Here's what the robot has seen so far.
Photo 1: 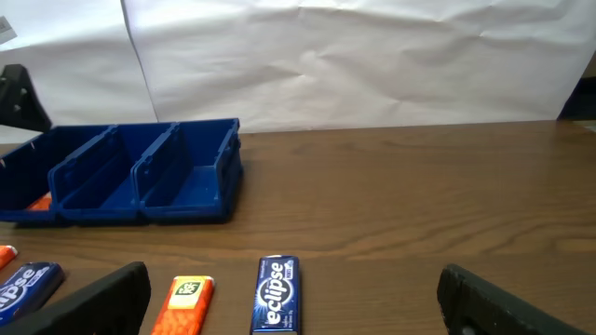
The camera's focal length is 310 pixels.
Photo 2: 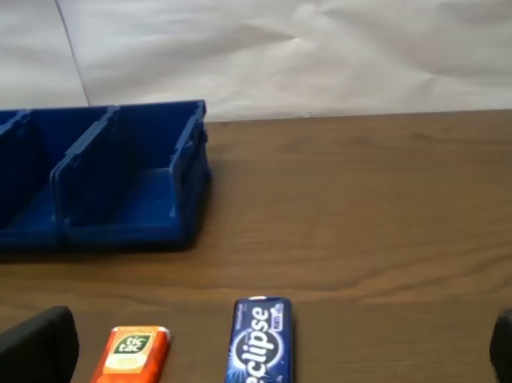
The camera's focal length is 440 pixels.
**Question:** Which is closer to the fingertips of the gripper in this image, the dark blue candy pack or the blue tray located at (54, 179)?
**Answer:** the dark blue candy pack

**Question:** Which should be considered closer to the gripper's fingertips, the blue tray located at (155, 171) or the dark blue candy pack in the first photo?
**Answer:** the dark blue candy pack

